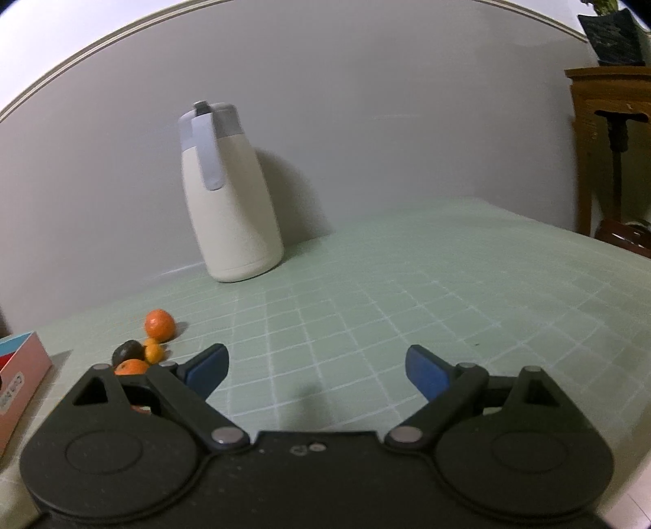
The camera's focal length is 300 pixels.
viewer distance to pixel <266, 291>: 39.9 cm
pixel <462, 398> z-depth: 6.9 cm
camera depth of pixel <394, 188>: 57.7 cm
nearer item, pixel <304, 306> vs pixel <485, 304>: pixel <485, 304>
depth of pixel <308, 334>: 28.3 cm
pixel <181, 328> camera distance: 35.1 cm
